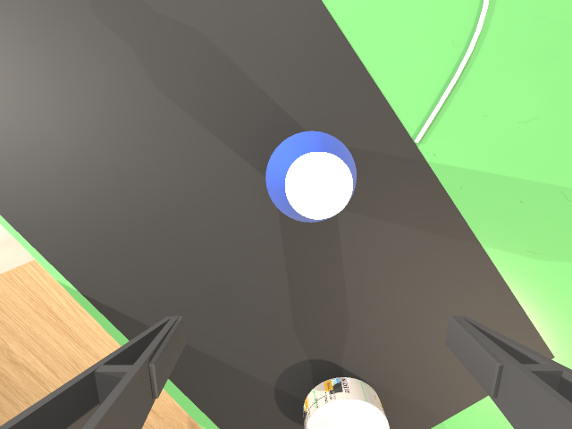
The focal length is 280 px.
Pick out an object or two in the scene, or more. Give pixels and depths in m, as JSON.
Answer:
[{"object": "can", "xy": [343, 406], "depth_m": 0.265}, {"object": "bottle", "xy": [311, 176], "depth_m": 0.121}]

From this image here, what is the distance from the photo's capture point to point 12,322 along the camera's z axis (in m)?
1.196

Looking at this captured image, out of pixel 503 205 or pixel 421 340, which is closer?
pixel 503 205

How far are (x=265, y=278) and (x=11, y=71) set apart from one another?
0.283 m

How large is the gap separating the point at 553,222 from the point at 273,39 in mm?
306

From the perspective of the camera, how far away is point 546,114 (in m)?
0.240

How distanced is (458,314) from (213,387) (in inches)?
10.64

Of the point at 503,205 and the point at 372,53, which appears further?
the point at 503,205

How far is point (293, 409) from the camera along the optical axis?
0.308 meters

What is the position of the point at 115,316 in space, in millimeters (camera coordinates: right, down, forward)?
(-174, 105, 283)

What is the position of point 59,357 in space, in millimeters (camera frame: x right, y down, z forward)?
(-1013, 637, 1234)

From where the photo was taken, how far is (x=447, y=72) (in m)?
0.233

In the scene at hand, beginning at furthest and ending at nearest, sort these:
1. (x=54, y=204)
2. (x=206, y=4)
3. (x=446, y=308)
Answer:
1. (x=446, y=308)
2. (x=54, y=204)
3. (x=206, y=4)

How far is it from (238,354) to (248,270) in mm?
96

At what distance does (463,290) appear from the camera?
27.6 centimetres

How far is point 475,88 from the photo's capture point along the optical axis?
0.236 meters

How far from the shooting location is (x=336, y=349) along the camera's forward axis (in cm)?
29.1

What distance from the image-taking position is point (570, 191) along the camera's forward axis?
255 millimetres
